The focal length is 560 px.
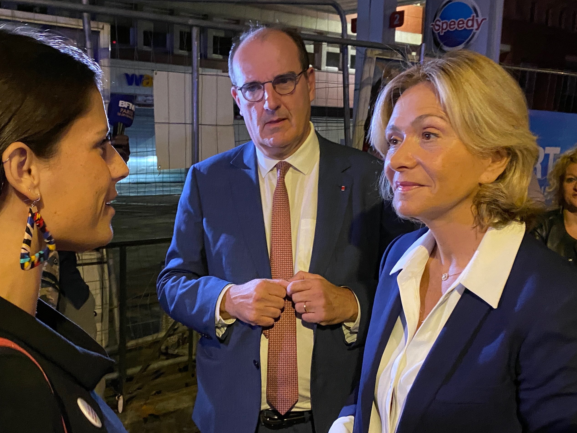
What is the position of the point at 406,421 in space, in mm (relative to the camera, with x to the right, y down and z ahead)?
(299, 524, 1443)

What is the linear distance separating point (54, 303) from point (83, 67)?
5.43 feet

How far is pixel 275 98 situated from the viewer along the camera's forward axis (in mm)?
2290

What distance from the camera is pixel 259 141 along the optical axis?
92.6 inches

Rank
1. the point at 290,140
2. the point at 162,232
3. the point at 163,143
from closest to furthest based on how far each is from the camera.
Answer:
the point at 290,140 < the point at 163,143 < the point at 162,232

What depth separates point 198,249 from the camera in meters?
2.40

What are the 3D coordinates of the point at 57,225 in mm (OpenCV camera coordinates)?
(-477, 19, 1117)

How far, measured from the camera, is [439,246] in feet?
5.68

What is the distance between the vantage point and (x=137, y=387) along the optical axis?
4772mm

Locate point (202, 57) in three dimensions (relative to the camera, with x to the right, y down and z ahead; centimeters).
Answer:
(-82, -151, 534)

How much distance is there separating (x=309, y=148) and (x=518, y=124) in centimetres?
95

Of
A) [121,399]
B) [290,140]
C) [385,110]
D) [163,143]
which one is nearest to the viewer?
[385,110]

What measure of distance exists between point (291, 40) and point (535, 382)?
165 cm

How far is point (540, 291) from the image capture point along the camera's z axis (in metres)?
1.36

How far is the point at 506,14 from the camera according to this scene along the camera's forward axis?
21.8 m

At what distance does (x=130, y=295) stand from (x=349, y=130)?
358 centimetres

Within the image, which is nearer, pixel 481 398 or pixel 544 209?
pixel 481 398

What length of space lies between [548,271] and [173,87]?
3.15 m

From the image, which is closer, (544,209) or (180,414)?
(544,209)

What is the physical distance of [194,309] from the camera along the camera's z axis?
2.16m

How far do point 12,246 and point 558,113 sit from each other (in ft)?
23.3

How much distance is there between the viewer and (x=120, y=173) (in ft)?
4.19

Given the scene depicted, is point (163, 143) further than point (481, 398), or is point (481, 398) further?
point (163, 143)
